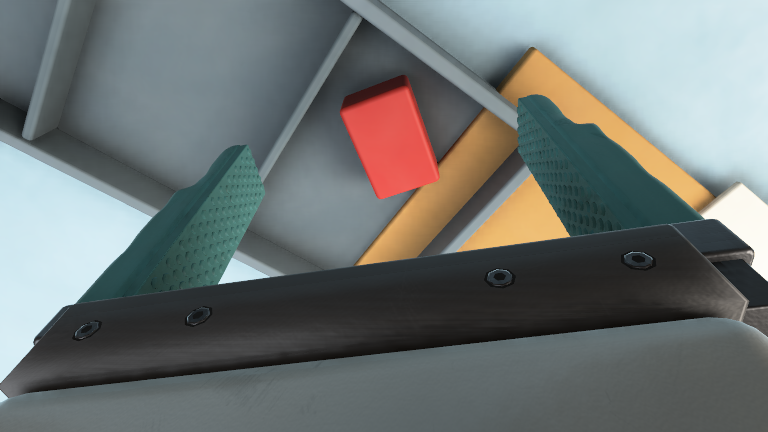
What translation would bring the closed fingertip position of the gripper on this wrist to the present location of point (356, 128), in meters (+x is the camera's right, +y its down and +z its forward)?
(-0.015, -0.020, 0.057)

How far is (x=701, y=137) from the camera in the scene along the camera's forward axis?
27.7 centimetres

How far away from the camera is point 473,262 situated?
0.240ft

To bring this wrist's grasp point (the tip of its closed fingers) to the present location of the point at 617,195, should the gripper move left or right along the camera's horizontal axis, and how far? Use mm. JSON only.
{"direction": "right", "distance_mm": 54}

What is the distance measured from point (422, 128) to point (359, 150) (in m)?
0.04

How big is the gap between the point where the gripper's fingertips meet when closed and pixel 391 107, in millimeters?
58

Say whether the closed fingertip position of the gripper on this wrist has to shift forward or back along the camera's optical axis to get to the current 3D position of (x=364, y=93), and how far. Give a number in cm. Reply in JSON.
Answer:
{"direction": "forward", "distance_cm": 6.2}

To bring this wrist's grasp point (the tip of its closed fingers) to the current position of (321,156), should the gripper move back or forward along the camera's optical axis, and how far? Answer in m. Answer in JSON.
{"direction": "forward", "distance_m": 0.096}

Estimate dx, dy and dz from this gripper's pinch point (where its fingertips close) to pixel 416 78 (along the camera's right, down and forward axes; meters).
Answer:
(0.019, -0.051, 0.070)

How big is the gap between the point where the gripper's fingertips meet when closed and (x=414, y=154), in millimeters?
67

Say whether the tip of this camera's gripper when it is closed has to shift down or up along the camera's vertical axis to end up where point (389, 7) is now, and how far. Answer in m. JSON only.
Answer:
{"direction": "up", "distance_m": 0.087}

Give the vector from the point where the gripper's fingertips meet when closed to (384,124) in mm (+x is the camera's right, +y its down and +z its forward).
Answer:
(0, -22, 55)

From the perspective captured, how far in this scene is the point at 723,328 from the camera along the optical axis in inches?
2.09

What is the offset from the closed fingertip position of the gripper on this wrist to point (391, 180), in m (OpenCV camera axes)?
(0.005, 0.008, 0.073)

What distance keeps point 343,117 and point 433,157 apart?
0.184 ft

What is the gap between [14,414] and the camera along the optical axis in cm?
6.2

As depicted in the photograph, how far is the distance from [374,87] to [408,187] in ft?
0.20

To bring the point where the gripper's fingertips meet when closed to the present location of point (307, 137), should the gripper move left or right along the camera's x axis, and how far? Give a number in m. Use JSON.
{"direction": "left", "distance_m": 0.047}

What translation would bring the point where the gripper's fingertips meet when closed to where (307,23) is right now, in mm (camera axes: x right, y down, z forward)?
(-41, -77, 55)

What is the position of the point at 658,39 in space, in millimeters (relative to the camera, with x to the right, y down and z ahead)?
(155, -100, 247)
